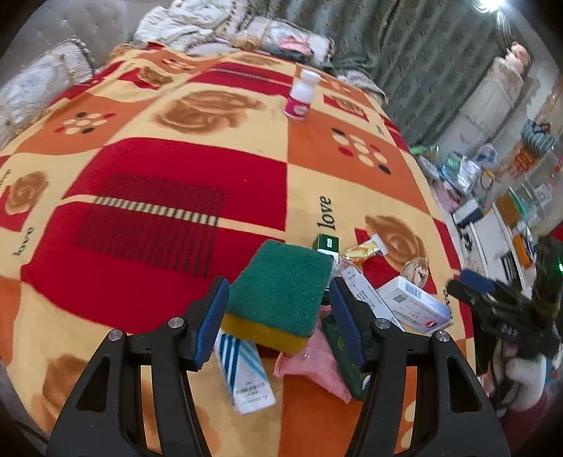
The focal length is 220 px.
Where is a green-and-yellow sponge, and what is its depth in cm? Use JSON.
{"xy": [276, 295], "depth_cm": 14.1}
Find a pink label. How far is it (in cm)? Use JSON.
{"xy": [296, 110], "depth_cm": 38.8}
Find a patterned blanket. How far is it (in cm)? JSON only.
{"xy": [151, 181], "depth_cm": 22.0}
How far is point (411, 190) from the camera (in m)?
0.406
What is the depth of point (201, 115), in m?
0.316
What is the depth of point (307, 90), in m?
0.361
